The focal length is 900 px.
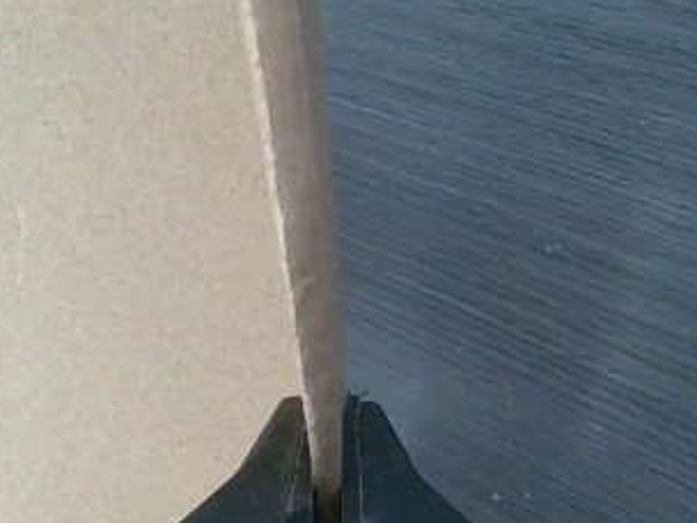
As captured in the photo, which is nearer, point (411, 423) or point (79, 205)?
point (79, 205)

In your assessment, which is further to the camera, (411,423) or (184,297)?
(411,423)

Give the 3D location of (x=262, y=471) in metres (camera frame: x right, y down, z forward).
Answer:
(-0.010, 0.025, 0.107)

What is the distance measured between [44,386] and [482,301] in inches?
6.57

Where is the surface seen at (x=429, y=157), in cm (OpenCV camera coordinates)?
(2.8, -3.6, 31.2)

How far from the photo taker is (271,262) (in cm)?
15.8

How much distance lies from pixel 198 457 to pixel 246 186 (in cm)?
5.6

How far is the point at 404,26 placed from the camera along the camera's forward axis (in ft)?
1.031

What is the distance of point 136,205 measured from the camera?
6.19 inches

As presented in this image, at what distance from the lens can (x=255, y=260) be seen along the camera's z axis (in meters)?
0.158

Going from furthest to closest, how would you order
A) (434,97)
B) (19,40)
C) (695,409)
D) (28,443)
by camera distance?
(434,97), (695,409), (28,443), (19,40)

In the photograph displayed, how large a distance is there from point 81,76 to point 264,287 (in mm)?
47

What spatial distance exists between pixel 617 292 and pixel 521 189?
0.149 feet

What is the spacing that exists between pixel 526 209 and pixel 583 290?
3.2cm

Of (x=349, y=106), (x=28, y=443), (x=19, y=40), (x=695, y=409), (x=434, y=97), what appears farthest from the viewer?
(x=349, y=106)

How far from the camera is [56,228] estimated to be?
160 millimetres

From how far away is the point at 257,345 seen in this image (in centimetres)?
16.4

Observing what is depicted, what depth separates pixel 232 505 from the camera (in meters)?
0.096

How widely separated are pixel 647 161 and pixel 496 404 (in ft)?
0.307

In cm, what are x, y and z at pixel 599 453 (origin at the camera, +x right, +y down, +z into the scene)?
(7.9, 6.0, 28.0)

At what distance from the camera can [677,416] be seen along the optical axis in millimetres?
264

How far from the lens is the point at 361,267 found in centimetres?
33.4
